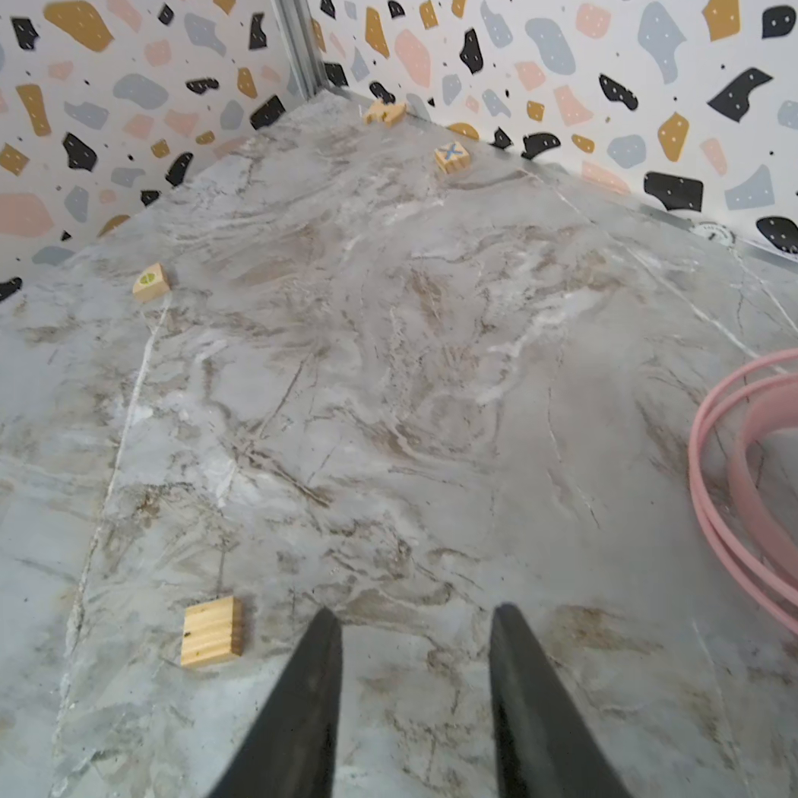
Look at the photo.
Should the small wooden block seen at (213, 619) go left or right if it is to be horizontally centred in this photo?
right

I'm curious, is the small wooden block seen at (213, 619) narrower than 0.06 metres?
yep

